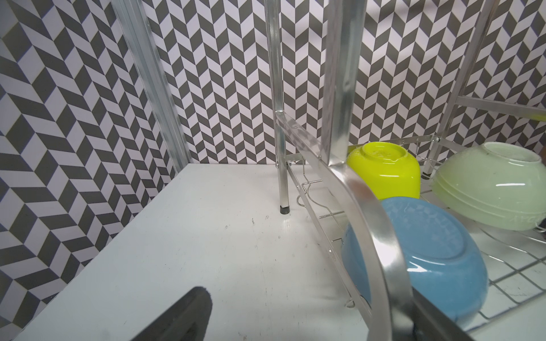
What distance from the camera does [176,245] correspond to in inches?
10.92

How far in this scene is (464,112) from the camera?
1.423 ft

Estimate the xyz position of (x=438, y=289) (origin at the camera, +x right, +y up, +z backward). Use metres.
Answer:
(0.113, -0.076, -0.137)

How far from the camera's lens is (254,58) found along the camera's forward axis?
1.287ft

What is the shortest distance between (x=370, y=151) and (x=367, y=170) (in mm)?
35

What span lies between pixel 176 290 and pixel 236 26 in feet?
1.392

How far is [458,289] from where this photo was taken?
0.448 feet

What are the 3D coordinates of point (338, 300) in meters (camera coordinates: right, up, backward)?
(0.061, -0.125, -0.207)

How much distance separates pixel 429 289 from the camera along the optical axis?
138 millimetres

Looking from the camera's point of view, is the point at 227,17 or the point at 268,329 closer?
the point at 268,329

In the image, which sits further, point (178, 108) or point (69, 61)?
point (178, 108)

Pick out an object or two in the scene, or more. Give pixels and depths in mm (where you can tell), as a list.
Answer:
- blue bowl (428,251): 150 mm
- shiny wire dish rack (366,207)

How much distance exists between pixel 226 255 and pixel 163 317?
199 mm

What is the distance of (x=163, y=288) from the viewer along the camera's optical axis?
227 millimetres

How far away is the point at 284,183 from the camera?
31.5 cm

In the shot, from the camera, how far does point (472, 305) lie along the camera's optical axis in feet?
0.447

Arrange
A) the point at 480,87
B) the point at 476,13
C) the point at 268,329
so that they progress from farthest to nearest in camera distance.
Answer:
1. the point at 480,87
2. the point at 476,13
3. the point at 268,329

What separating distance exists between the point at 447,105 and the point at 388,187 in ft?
1.107
